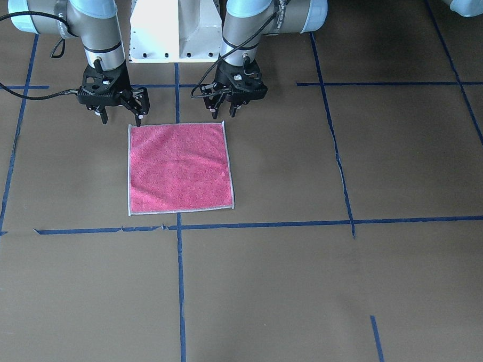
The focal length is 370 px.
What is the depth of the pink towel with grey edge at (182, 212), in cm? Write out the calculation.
Real size ≈ 23.5 cm
Edges: (131, 216), (233, 208)
Apparent size = sqrt((233 - 131)^2 + (216 - 208)^2) = 102 px
Depth = focal length * real size / apparent size = 370 * 23.5 / 102 = 85.2 cm
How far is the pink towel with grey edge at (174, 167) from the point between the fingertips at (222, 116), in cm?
18.0
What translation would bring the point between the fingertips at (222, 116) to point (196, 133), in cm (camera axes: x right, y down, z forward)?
-6.4, 4.2, 0.5
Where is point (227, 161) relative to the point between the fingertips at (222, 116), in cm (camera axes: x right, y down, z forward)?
1.2, 11.5, -1.7
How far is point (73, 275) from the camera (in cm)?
78.2
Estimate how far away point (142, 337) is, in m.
0.739
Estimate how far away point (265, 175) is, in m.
0.896
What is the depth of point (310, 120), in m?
0.968
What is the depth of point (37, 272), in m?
0.780
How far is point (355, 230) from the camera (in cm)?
84.9
